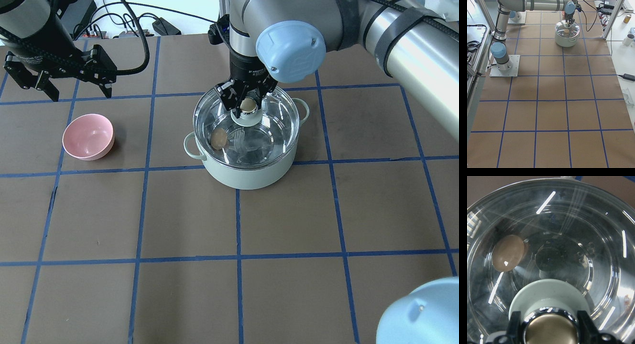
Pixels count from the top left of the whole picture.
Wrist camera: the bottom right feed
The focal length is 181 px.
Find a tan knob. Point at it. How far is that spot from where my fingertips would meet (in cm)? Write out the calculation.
Where the fingertips would meet: at (548, 321), depth ≈ 16.0 cm
Tan knob: at (551, 331), depth ≈ 13.1 cm
Ahead = object depth - fingertip depth = 13.1 - 16.0 = -2.9 cm
Right of the fingertips ≈ 0.0 cm
Down from the fingertips ≈ -0.3 cm
Total distance = √(ahead² + right² + down²) = √((-2.9)² + 0.0² + (-0.3)²) = 2.9 cm
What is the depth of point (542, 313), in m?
0.135
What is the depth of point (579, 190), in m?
0.181
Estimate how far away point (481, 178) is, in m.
0.313
